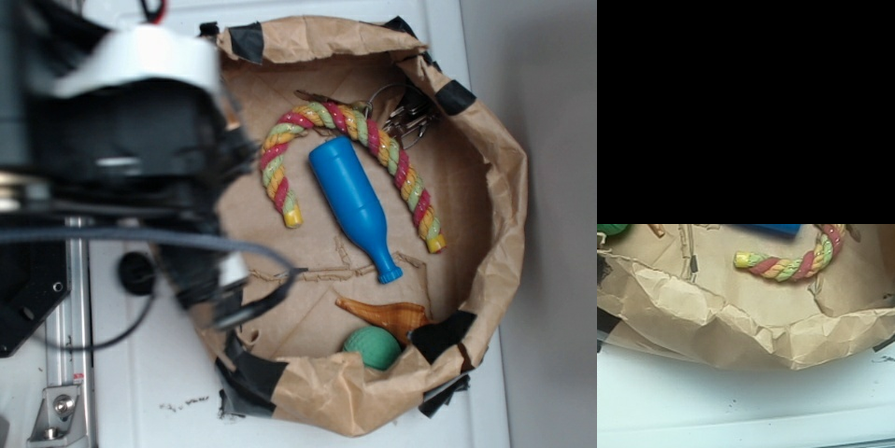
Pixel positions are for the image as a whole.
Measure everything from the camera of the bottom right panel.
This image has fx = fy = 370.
What's the camera's distance to the point at x=679, y=265, in centimetres?
30.5 cm
How far away from the viewer does the white lid @ x=744, y=408 sit, in centimetres?
29.2 cm
For the log: distance between the point at x=836, y=229 and the white lid @ x=744, y=408, in centimetres?
16.0 cm
Give the depth of the point at x=775, y=245 relative to the camera. Report lengths in centimetres.
31.3 cm
Does the point at x=711, y=260 fall at a range of less than 60 cm from the camera?
yes
I'd like to know the distance between the point at x=775, y=245 and the point at x=711, y=260. Report lengths in centimetres.
5.5 cm
What depth does the camera see the point at x=803, y=227 at, in centimetres?
31.6 cm
What's the distance from my viewpoint to the point at x=763, y=260, in centimetres?
30.3 cm
